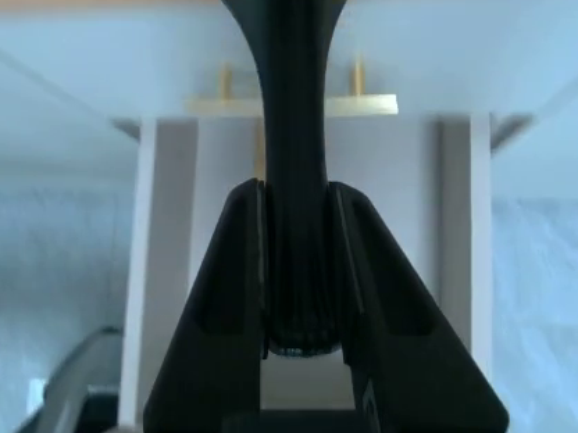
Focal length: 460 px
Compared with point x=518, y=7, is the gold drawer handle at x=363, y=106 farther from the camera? Yes
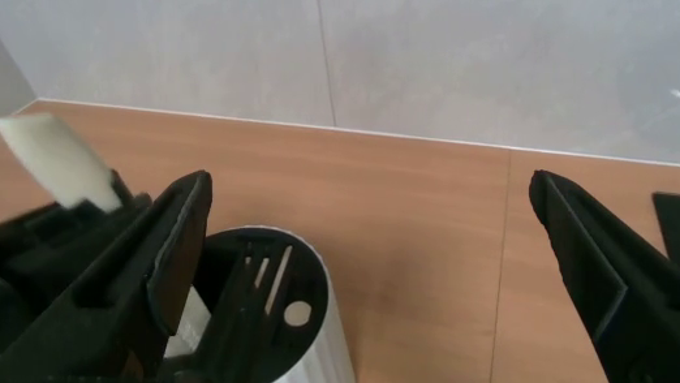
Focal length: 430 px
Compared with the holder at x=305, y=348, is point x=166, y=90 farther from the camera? Yes
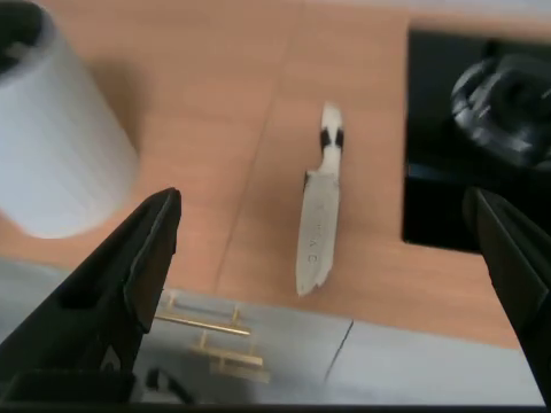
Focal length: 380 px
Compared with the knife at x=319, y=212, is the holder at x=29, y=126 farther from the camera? No
